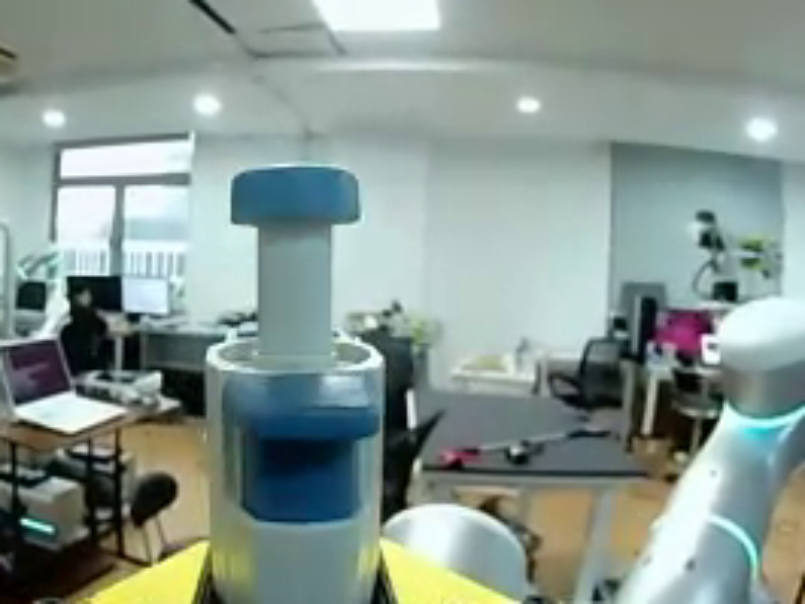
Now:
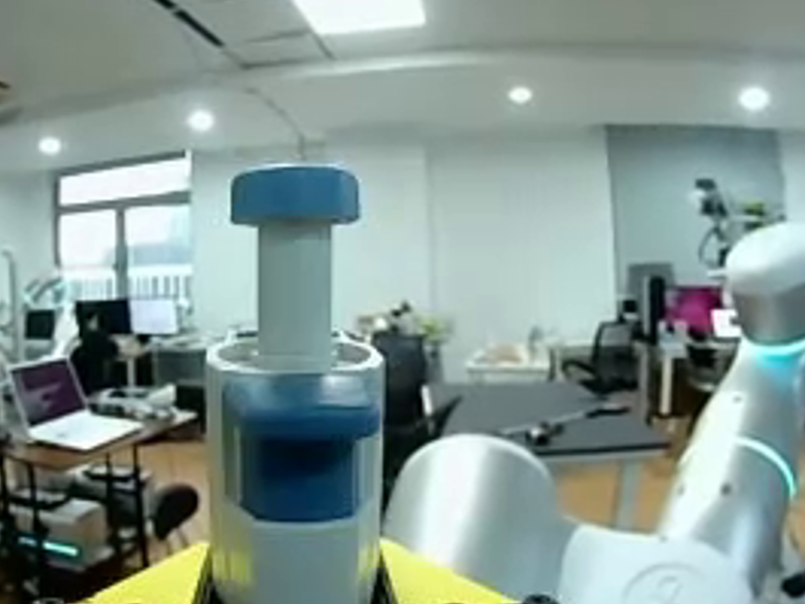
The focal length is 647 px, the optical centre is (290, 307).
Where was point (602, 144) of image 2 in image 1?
[606, 160]
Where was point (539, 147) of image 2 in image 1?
[542, 157]
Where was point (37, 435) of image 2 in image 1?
[22, 414]
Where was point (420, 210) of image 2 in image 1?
[419, 211]
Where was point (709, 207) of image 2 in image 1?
[707, 240]
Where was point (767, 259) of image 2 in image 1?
[757, 336]
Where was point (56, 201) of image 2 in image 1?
[56, 174]
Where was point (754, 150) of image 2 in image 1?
[758, 179]
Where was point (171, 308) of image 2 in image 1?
[163, 287]
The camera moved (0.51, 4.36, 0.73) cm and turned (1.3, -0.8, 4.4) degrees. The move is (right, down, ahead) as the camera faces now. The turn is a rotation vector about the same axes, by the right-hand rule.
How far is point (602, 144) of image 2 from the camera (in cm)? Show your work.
In image 1: (606, 160)
Lens distortion: too large to triangulate
Depth by eye: about 486.7 cm
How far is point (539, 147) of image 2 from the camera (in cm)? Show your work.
In image 1: (542, 157)
Lens distortion: too large to triangulate
Depth by eye: about 501.6 cm
